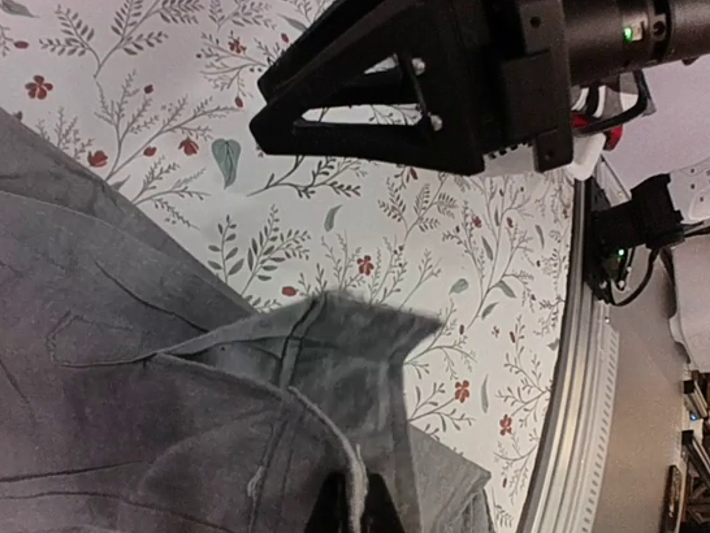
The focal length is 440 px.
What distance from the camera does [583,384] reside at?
1.428 feet

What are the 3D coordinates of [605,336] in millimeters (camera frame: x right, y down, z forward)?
(315, 87, 494)

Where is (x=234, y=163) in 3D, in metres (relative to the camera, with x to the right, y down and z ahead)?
(-0.073, -0.063, 0.260)

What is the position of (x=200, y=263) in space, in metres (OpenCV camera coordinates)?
(-0.080, -0.002, 0.221)

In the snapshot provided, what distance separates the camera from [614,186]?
671 mm

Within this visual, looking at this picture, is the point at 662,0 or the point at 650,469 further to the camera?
the point at 650,469

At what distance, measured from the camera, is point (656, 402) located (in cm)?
57.8

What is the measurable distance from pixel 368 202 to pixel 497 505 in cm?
26.2

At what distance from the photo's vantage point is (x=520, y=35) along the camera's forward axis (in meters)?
0.098

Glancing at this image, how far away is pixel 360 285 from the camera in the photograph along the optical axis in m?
0.291

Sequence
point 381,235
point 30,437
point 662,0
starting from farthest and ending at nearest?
point 381,235
point 30,437
point 662,0

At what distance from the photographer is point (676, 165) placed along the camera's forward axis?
0.609 metres

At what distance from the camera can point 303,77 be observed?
0.130 meters

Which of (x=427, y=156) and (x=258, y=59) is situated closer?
(x=427, y=156)

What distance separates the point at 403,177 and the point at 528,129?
0.227 meters

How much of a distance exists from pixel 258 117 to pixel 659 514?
787 millimetres

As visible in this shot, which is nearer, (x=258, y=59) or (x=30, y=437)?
(x=30, y=437)

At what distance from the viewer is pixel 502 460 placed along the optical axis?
32.8 centimetres

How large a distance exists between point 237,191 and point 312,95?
134 millimetres

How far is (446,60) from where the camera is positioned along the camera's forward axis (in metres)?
0.113

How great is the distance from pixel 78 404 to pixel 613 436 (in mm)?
550

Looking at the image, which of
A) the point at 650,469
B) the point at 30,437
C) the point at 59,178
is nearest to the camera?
the point at 30,437

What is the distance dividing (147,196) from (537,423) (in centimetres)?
36.7
